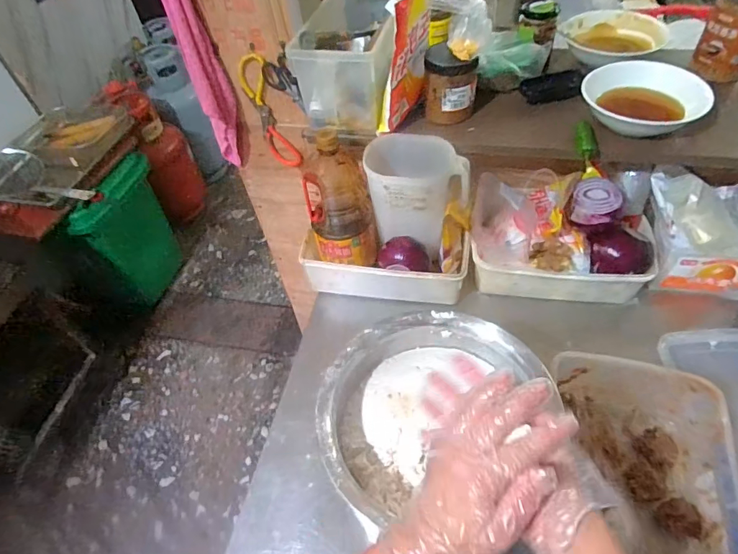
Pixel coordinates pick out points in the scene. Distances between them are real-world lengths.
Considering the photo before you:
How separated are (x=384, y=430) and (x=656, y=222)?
58.8 centimetres

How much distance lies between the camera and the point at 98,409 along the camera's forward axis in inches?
65.23

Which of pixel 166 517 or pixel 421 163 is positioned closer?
pixel 421 163

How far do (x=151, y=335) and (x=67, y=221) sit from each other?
586 millimetres

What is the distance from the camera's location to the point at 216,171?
7.444ft

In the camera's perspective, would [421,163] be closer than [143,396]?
Yes

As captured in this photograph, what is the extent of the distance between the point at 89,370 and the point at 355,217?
1.397 meters

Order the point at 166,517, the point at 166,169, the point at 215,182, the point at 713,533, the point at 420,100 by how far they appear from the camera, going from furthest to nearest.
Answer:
the point at 215,182 → the point at 166,169 → the point at 166,517 → the point at 420,100 → the point at 713,533

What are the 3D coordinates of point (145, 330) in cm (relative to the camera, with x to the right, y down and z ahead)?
(-91.5, 22.0, 184.7)

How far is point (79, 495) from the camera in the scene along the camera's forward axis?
57.96 inches

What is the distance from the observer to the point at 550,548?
0.345 meters

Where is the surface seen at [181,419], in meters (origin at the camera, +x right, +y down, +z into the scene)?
(-0.678, 0.516, 1.637)

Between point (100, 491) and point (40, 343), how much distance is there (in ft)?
1.737

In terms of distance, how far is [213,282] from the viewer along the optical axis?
205.3 cm

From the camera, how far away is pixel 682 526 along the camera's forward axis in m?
0.565

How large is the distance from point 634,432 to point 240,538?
0.578 m

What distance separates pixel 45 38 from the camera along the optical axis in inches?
72.14

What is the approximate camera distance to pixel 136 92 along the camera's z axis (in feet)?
6.567

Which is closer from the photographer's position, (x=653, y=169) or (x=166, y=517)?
(x=653, y=169)

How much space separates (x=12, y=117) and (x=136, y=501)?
52.73 inches

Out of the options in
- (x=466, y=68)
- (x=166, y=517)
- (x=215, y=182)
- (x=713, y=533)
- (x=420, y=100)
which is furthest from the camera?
(x=215, y=182)

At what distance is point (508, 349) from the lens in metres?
0.607

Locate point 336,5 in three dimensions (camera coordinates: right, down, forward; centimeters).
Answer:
(-6.0, -50.0, 83.2)
